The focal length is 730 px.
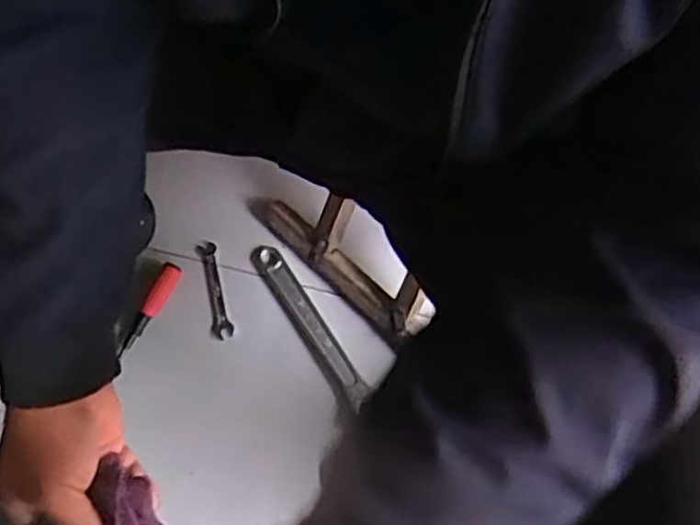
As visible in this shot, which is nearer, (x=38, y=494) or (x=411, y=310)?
(x=38, y=494)

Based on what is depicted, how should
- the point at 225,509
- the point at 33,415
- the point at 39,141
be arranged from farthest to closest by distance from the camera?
the point at 225,509, the point at 33,415, the point at 39,141

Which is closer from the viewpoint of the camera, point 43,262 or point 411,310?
point 43,262

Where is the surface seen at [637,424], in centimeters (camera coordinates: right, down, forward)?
(12.1, 6.8, 30.7)

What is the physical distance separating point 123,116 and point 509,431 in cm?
27.1

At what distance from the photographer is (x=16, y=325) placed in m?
0.427

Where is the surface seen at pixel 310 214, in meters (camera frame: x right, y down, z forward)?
(-0.047, -0.058, 0.881)

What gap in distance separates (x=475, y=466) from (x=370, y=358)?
56.2 cm

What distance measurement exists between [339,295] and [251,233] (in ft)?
0.437

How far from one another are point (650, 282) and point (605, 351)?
1.32 inches

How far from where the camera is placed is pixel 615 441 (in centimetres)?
31.0

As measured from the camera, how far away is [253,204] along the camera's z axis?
2.917 ft

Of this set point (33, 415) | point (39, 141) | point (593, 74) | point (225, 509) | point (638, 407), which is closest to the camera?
point (593, 74)

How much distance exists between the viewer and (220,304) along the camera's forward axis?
34.23 inches

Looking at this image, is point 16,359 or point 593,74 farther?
point 16,359

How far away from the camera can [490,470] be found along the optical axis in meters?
0.298

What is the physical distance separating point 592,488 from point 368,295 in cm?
53.7

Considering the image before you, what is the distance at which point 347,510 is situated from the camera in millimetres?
314

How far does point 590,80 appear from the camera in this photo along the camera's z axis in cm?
27.3

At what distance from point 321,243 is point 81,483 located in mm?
446

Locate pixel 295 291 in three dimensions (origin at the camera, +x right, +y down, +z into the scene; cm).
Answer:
(-6.4, 3.4, 85.9)

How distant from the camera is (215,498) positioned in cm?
79.8

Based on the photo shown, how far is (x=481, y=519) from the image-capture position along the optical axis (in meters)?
0.299
